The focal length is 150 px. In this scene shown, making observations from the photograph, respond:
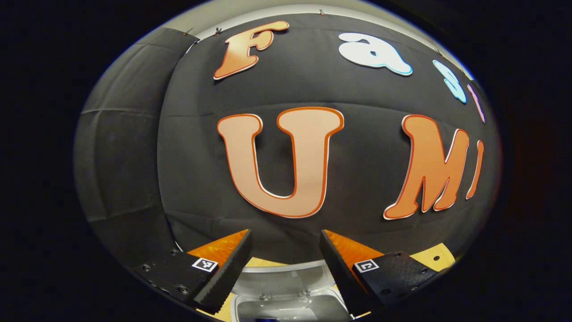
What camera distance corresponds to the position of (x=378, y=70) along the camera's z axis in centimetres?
23.5

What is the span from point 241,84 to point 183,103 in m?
0.262

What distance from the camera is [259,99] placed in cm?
33.0

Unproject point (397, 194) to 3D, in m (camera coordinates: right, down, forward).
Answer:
(0.290, 0.097, 0.277)

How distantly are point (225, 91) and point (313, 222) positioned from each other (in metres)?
0.494

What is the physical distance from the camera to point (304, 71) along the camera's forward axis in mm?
287

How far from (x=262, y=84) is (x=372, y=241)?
61.0 cm

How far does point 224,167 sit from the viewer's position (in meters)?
0.394

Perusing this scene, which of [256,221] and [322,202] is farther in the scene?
[256,221]

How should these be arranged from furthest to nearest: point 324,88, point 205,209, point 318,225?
point 205,209
point 318,225
point 324,88

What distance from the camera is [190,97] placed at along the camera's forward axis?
0.386 m

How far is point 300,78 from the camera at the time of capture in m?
0.294

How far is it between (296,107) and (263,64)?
0.615ft

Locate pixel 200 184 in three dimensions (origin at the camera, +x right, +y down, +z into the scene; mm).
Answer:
(-284, 86, 412)

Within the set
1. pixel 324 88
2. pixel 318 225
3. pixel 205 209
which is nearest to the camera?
pixel 324 88

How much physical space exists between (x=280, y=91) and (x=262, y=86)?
5.7 cm

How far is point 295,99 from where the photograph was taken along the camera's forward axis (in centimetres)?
30.7

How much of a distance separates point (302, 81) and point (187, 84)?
45.7 centimetres

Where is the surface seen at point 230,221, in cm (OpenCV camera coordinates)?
(-18.2, 22.3, 41.2)

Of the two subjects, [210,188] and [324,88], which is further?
[210,188]

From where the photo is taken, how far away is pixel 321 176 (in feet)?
1.027

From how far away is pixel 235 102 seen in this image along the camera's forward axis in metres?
0.348
